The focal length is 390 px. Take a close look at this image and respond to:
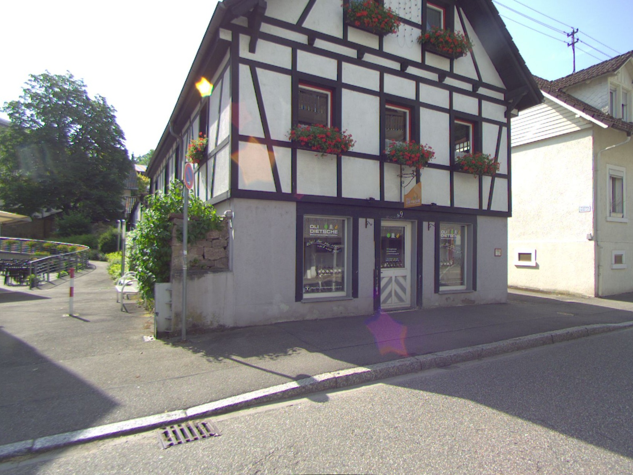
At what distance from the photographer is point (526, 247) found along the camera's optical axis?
13918mm

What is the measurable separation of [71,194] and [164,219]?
115 feet

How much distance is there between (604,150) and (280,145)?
449 inches

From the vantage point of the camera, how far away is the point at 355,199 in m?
8.32

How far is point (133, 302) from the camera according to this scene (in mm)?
10701

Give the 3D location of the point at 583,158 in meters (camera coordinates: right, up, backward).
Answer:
(8.67, 2.45, -12.21)

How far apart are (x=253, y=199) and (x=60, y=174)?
36.6 meters

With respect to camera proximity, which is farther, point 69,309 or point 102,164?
point 102,164

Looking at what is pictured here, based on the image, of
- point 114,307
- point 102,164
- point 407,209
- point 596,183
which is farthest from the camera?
point 102,164

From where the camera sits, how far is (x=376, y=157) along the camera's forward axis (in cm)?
860

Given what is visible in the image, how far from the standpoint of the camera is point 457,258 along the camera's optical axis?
10.2 metres

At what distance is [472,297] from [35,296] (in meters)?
12.7

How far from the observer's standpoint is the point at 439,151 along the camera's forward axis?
9489 mm

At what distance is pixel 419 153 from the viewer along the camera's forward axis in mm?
8650

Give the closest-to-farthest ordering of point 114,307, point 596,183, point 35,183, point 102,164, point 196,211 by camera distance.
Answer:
point 196,211, point 114,307, point 596,183, point 102,164, point 35,183

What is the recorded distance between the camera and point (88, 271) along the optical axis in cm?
1944

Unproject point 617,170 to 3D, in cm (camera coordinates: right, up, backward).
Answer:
(1032, 220, -1286)

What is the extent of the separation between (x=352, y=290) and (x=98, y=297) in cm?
798

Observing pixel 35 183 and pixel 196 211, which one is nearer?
pixel 196 211

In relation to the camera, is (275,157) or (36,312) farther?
(36,312)

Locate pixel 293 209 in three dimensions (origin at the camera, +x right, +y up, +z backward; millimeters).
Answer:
(-443, 524, -7807)

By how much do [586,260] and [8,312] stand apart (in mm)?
15781

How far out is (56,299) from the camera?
1134cm
